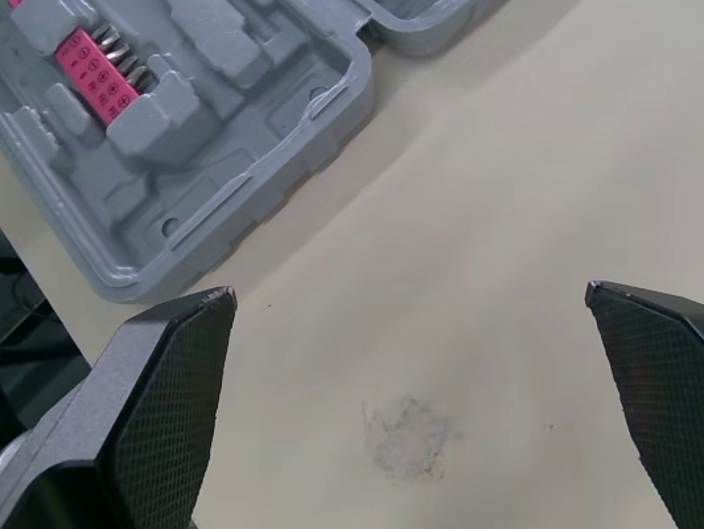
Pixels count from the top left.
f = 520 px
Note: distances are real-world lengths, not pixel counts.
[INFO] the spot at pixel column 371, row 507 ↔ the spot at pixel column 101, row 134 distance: 16.3 cm.
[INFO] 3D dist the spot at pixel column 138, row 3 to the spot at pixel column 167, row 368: 19.6 cm.
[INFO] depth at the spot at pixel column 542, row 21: 17.8 cm.
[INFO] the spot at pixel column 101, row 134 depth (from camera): 19.6 cm.
